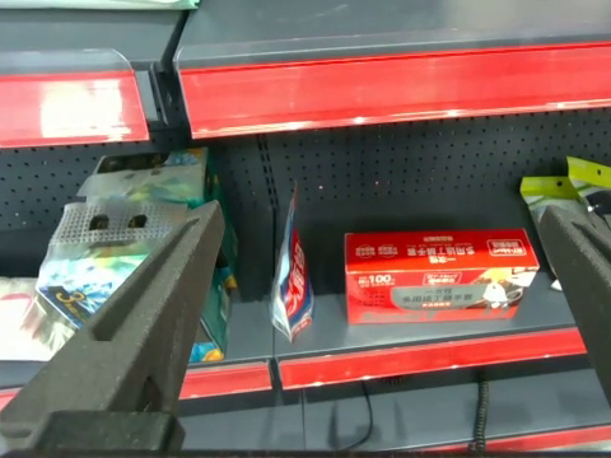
Q1. Which way should the camera turn, left or right, for the plastic-wrapped pack to leave the frame before whatever is at the centre of the current view does?
A1. Left

Q2. Gust hitting the red box near (x=437, y=275) on its outward-facing side: would it move right or left in the photo?
A2. Left

Q3. Does the red box near (x=437, y=275) come after or before the image centre in a right-to-left scan?
A3. Before

